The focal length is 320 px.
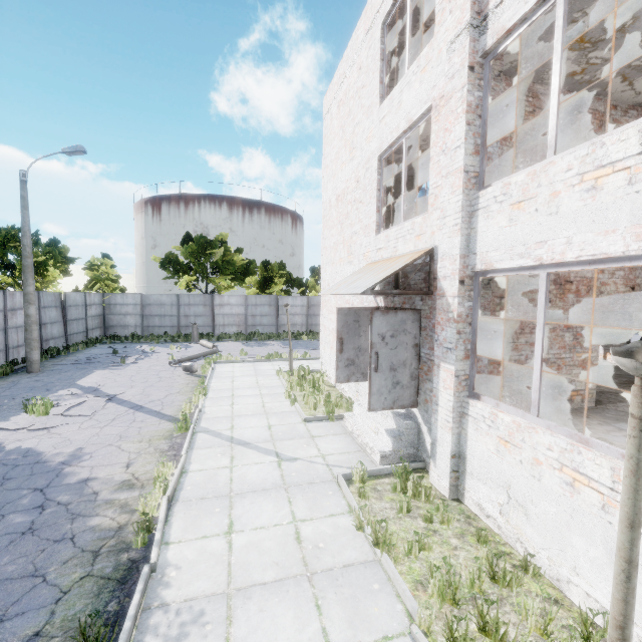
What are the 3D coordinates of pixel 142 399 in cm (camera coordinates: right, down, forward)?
(-618, 273, 1113)

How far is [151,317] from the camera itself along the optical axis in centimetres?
2777

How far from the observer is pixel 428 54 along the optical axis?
21.8 feet

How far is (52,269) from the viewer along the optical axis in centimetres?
2391

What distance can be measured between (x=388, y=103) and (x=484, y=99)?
375cm

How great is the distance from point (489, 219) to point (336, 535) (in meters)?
5.48

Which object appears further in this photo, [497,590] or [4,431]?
[4,431]

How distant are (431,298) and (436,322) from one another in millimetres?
698

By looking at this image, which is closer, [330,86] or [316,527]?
[316,527]

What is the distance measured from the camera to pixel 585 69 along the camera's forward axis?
597cm

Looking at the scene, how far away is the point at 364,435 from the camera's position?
7781mm

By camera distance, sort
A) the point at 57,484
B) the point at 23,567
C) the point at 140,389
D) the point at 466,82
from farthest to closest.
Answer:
the point at 140,389, the point at 57,484, the point at 466,82, the point at 23,567

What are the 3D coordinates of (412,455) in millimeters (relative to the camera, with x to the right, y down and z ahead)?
(2055, 3021, 7188)

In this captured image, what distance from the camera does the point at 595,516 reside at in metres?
3.63

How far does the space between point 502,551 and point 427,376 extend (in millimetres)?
3050

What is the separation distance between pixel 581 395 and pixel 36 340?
20.3 m

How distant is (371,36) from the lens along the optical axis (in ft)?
30.8

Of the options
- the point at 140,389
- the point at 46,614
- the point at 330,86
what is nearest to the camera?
the point at 46,614

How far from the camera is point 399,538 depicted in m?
4.87

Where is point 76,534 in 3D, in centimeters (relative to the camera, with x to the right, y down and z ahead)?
(-370, 323, 486)

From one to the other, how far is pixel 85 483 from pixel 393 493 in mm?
5892

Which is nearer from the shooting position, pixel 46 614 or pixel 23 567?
pixel 46 614

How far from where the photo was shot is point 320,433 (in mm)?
8547
